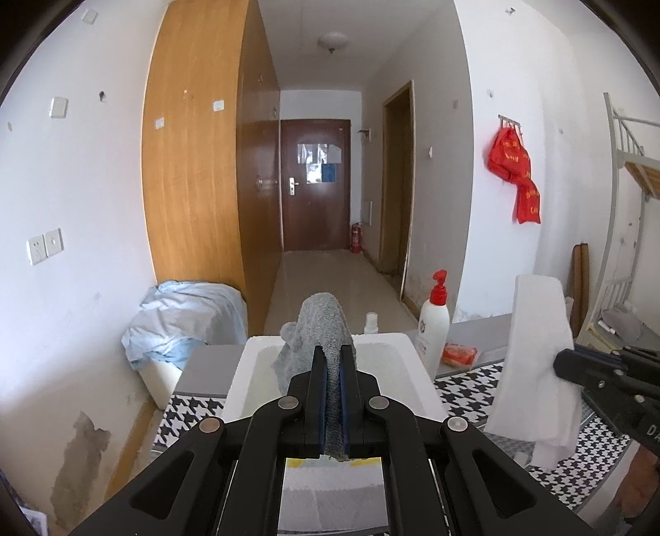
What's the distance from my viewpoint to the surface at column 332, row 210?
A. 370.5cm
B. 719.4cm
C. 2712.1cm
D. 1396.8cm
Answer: A
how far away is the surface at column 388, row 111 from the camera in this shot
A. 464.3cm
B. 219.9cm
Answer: B
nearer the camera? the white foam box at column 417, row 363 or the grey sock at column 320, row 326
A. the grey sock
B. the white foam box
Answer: A
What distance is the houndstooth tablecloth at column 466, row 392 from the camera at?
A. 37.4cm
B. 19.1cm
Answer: A
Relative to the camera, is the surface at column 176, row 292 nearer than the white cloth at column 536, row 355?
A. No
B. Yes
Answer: A
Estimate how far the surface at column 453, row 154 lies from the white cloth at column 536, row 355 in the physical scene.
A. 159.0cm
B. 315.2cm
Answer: A
